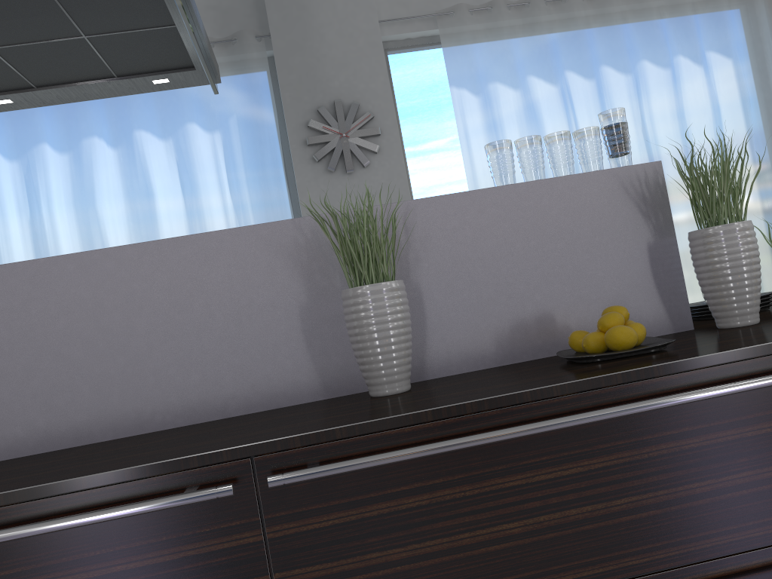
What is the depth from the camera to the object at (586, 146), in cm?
177.6
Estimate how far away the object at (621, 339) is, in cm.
142.7
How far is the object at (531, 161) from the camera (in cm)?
175.7
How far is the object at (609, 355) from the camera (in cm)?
147.8
